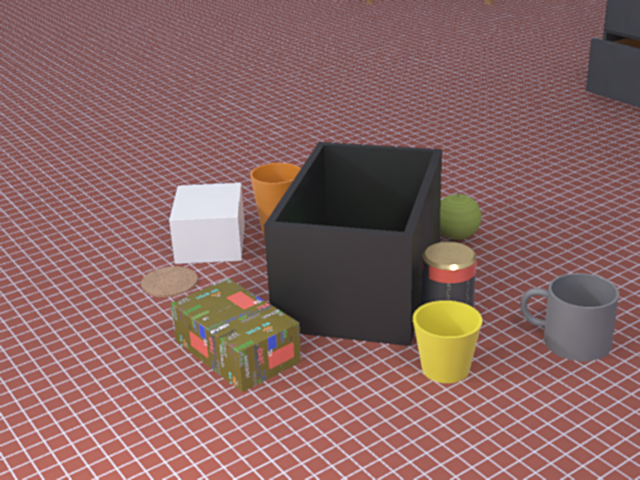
The box at [236, 333] sits 119 centimetres from the camera.
From where the picture was taken, the point at [376, 175] is about 147 centimetres away.
The distance separating the mug at [573, 322] and the cup at [442, 350] is roughly 18 centimetres.
The z-distance from the camera to the mug at [573, 322] is 119 centimetres.
The distance of the box at [236, 333] from the coaster at [169, 281] is about 28 centimetres.
